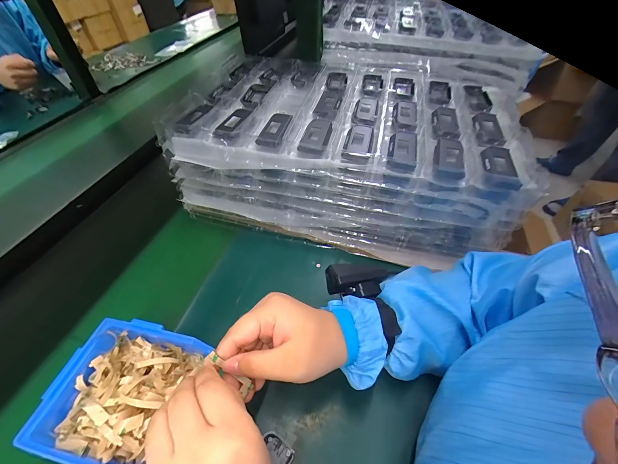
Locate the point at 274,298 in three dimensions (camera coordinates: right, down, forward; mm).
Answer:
(-32, 62, 258)

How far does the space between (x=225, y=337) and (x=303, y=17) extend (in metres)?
0.632

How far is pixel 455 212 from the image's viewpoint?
37.0 cm

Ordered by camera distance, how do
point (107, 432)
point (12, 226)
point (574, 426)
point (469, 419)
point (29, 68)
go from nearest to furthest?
point (574, 426) → point (469, 419) → point (107, 432) → point (12, 226) → point (29, 68)

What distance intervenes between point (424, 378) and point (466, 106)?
405 mm

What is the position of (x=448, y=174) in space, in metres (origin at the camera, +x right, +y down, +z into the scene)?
(0.169, -0.069, 0.338)

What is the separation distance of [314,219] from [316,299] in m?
0.122

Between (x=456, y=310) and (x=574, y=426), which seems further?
(x=456, y=310)

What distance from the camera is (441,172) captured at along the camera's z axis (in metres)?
0.337

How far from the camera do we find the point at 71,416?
269mm

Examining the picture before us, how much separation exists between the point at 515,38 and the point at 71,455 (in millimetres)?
880

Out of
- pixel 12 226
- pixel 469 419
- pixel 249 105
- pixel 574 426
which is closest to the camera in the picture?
pixel 574 426

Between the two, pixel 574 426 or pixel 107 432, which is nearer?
pixel 574 426

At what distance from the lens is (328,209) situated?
16.41 inches

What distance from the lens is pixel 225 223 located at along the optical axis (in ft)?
1.619

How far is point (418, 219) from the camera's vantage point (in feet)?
1.286

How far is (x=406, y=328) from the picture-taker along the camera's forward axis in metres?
0.287

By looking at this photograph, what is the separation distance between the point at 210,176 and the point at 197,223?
0.361ft

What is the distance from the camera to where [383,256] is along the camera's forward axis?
0.446m

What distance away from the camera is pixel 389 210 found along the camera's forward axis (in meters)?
0.392

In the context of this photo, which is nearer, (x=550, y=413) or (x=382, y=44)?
(x=550, y=413)

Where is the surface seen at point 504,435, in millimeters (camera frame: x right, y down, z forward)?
(140, 146, 201)

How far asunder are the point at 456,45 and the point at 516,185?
41.2 cm
